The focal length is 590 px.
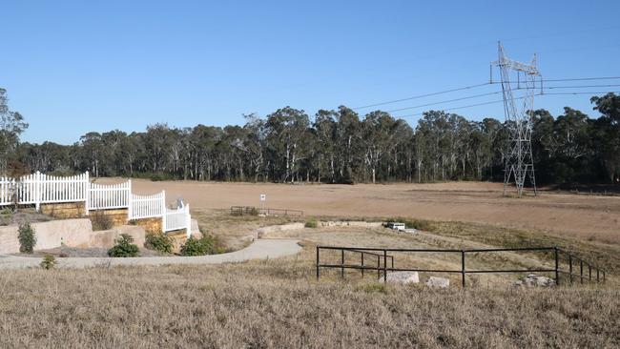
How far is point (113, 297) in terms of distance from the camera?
332 inches

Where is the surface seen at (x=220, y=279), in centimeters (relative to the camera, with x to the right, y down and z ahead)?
(-172, 203, 1138)

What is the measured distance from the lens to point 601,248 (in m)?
28.0

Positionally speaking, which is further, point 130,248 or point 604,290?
point 130,248

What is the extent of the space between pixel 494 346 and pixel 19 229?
1399cm

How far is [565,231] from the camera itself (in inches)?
1475

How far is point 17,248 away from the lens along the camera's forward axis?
16.1m

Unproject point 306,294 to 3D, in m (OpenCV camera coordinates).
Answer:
(-0.05, 1.82, 9.01)

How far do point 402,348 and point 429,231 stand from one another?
31.7 meters

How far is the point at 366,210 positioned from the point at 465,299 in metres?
48.3

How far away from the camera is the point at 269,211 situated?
48.6 metres

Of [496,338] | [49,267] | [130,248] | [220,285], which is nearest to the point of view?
[496,338]

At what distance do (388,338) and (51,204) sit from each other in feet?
51.5

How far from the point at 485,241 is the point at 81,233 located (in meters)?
21.3

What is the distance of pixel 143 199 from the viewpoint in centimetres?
2170

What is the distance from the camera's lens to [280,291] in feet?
30.3

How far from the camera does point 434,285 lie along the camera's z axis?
36.8 feet

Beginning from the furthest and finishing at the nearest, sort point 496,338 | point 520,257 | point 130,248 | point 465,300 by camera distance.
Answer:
point 520,257 > point 130,248 > point 465,300 > point 496,338

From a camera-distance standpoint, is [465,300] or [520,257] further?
[520,257]

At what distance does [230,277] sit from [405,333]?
597 cm

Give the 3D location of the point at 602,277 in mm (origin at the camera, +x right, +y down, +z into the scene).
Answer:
(10107, 3545, 20438)

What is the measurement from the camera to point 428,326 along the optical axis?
23.3 feet
